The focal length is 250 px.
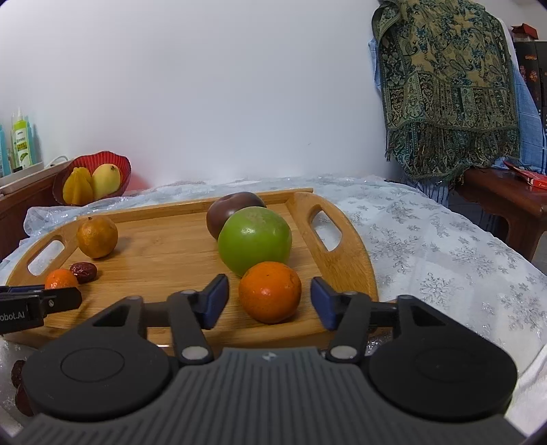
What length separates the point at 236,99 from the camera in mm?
611

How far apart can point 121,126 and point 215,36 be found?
0.360 meters

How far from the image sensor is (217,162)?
67.2 centimetres

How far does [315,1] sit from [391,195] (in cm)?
57.6

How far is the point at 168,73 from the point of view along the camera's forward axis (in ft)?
1.857

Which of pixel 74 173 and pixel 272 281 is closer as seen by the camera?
pixel 272 281

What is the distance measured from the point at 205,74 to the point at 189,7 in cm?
22.3

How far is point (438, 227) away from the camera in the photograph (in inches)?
11.38

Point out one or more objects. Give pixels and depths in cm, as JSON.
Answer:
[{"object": "green apple", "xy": [255, 240], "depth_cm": 18.2}, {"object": "tablecloth", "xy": [444, 260], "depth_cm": 22.3}]

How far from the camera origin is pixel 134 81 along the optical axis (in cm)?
56.0

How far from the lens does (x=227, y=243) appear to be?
0.631 feet

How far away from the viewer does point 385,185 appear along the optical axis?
48.9 cm

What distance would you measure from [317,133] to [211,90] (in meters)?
0.305

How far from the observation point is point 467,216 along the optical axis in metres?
0.504

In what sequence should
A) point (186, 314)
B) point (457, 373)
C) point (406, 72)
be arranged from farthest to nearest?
1. point (406, 72)
2. point (186, 314)
3. point (457, 373)

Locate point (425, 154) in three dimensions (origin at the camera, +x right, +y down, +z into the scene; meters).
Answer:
(0.379, -0.159, 0.530)

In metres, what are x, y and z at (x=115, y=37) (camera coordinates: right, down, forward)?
(-0.451, -0.527, 0.495)

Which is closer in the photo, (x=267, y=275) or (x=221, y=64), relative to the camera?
(x=267, y=275)
